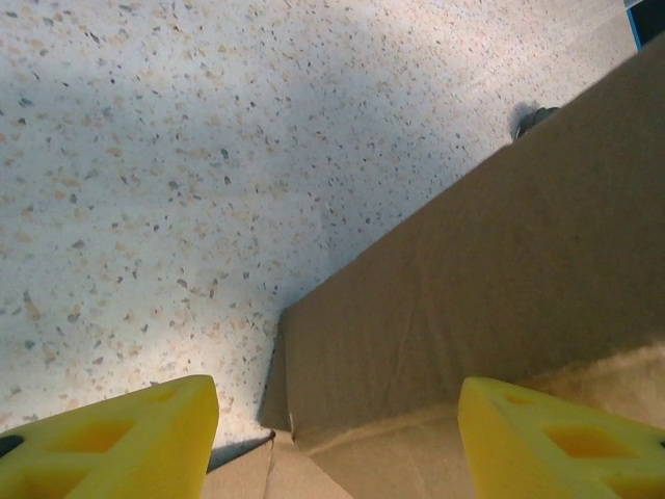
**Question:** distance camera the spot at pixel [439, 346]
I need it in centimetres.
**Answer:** 9.8 centimetres

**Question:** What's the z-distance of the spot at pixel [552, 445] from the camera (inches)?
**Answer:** 2.4 inches

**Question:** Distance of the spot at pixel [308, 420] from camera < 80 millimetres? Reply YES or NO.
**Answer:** NO

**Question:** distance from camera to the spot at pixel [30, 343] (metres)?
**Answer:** 0.121 metres

